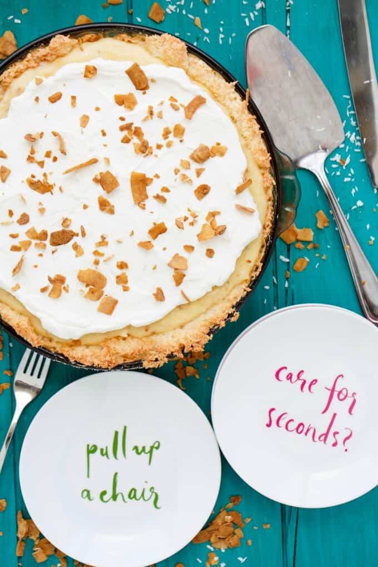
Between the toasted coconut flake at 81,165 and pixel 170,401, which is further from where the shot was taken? Pixel 170,401, by depth.
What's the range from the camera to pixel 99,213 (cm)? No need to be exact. It's about 78 centimeters away.
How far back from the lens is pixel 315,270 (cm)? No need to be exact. I'd estimate 92 centimeters.
